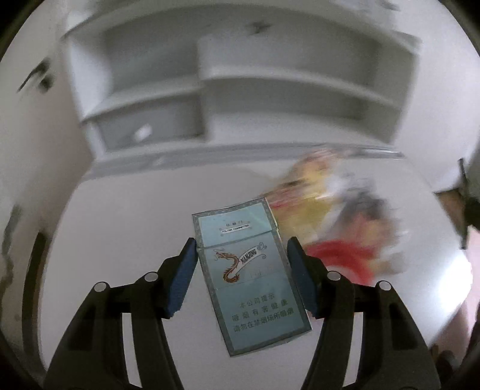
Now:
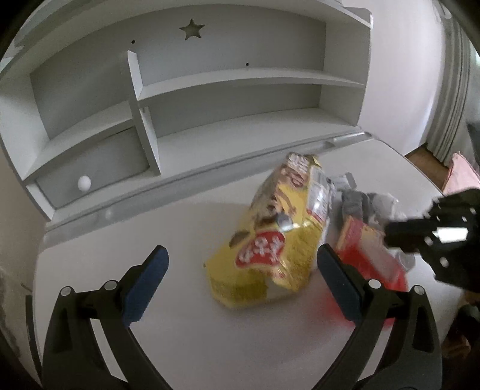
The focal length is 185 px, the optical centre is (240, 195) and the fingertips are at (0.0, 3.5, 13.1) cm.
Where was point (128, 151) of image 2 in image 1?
[186, 117]
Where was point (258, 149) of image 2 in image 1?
[300, 141]
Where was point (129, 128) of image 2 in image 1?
[192, 98]
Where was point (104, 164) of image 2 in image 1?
[162, 123]
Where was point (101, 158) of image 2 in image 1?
[160, 117]
